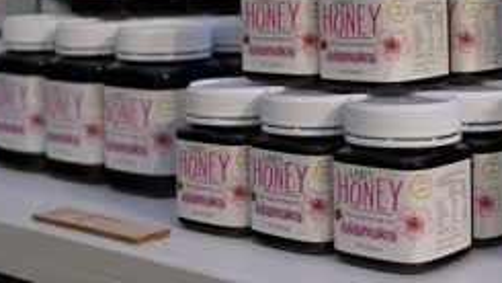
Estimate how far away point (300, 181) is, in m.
0.975
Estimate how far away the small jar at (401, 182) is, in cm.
90.7
